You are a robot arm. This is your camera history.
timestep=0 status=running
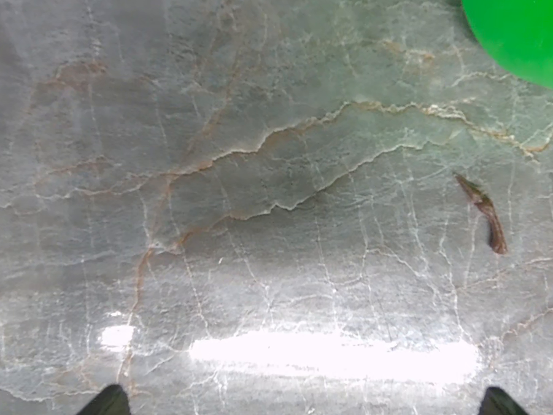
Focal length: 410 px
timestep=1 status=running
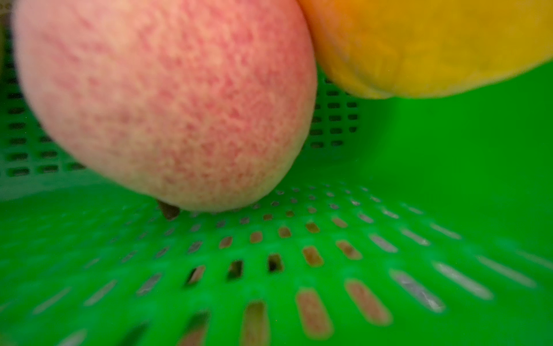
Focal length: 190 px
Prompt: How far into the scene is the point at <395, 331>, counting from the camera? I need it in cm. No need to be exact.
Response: 3 cm

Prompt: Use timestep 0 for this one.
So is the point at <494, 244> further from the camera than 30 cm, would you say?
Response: no

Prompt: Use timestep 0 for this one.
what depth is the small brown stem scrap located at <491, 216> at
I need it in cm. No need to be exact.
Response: 14 cm

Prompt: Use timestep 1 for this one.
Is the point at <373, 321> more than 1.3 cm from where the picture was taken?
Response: yes

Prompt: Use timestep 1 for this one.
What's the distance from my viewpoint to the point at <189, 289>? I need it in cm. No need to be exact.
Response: 4 cm

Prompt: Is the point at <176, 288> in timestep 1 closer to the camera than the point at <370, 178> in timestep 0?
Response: yes

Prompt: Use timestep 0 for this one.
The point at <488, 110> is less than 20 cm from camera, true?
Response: yes

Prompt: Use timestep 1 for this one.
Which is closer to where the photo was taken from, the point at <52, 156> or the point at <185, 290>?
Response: the point at <185, 290>

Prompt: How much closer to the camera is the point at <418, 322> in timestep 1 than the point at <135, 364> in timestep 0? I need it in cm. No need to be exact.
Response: 12 cm

